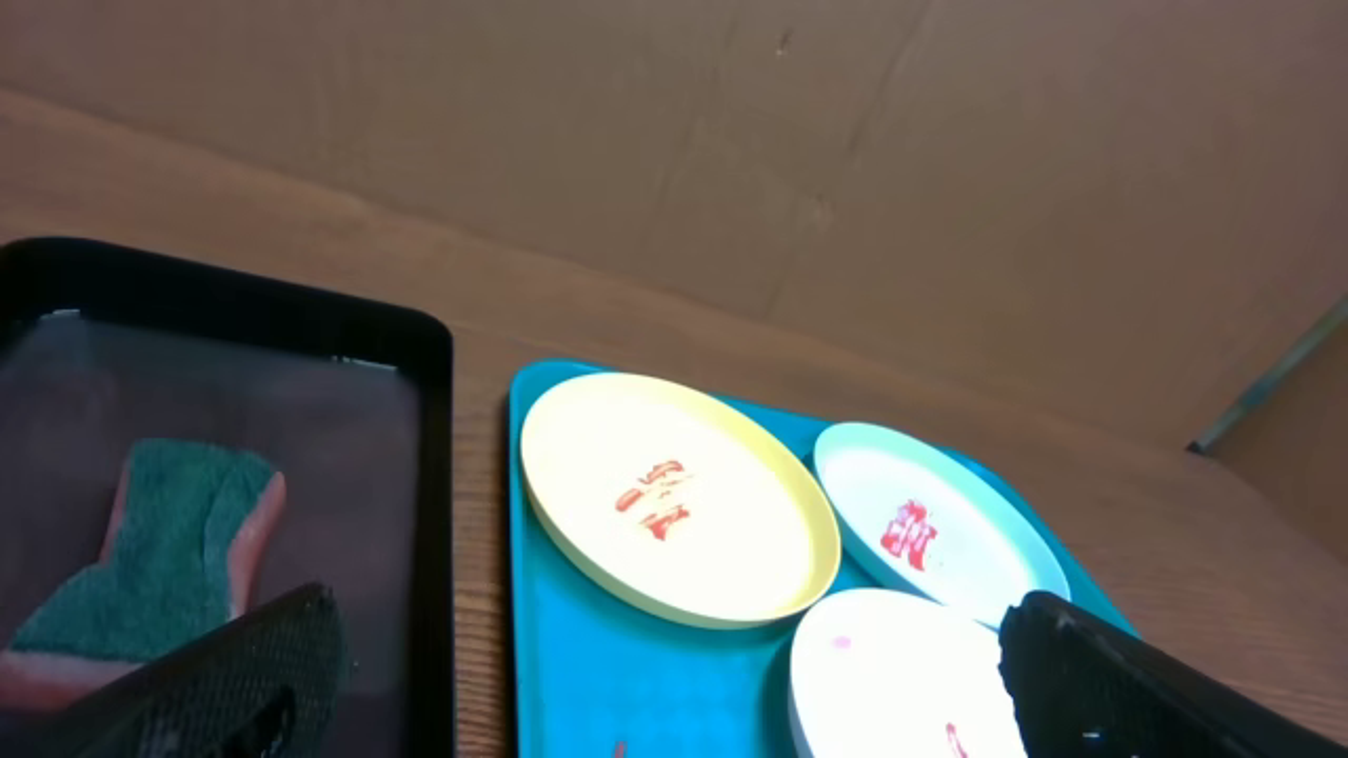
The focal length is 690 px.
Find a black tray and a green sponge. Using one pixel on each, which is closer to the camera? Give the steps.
Black tray: pixel (161, 346), depth: about 32.2 cm
Green sponge: pixel (142, 601), depth: about 21.0 cm
Compare the depths: 21.0 < 32.2
Closer: green sponge
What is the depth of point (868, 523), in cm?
43.8
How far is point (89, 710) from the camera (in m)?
0.061
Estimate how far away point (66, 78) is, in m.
0.487
